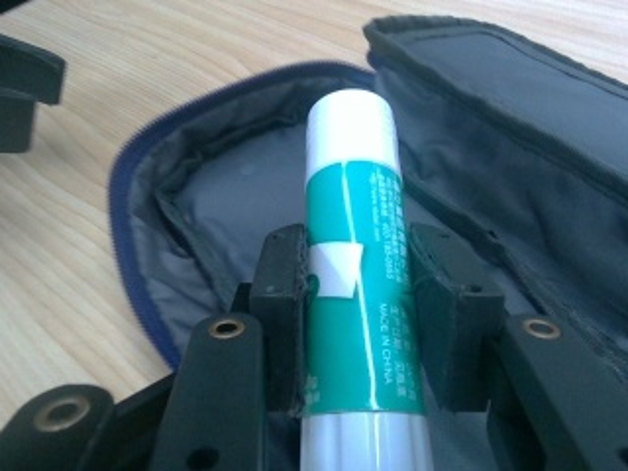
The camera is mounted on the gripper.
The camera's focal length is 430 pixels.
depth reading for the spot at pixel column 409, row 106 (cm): 19.3
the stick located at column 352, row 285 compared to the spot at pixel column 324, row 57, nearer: stick located at column 352, row 285
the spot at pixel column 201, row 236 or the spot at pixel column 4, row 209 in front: spot at pixel column 201, row 236
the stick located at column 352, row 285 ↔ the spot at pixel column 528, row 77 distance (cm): 19.3
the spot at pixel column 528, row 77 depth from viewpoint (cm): 21.7
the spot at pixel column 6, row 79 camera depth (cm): 20.3
